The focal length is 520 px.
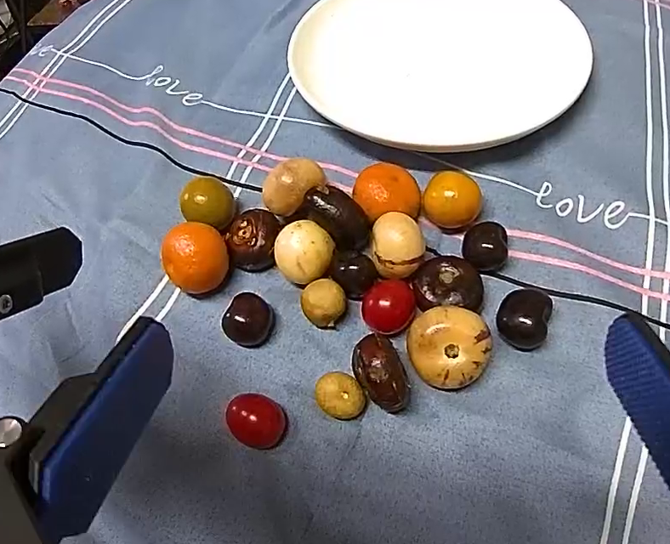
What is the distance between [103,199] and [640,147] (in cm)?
42.6

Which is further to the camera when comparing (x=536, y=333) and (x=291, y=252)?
(x=291, y=252)

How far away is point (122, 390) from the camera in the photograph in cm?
9.5

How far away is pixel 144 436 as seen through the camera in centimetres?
29.5

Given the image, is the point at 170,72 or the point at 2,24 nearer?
the point at 170,72

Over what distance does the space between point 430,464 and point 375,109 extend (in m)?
0.27

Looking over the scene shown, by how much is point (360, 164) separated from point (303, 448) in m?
0.21

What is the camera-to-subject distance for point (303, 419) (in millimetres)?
290

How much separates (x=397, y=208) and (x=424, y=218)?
30 millimetres

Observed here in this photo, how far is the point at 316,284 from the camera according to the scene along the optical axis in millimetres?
312

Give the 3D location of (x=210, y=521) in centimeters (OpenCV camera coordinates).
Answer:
(-7.1, 14.1, 26.4)

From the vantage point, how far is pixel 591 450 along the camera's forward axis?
0.25 meters

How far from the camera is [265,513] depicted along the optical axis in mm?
263

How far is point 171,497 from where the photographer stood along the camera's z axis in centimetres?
27.3

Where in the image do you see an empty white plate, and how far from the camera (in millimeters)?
(440, 58), 419 millimeters

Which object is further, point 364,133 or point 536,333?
point 364,133

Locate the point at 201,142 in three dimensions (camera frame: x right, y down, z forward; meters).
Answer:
(-0.112, -0.104, 0.417)

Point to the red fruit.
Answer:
(255, 421)

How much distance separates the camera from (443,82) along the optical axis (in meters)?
0.40
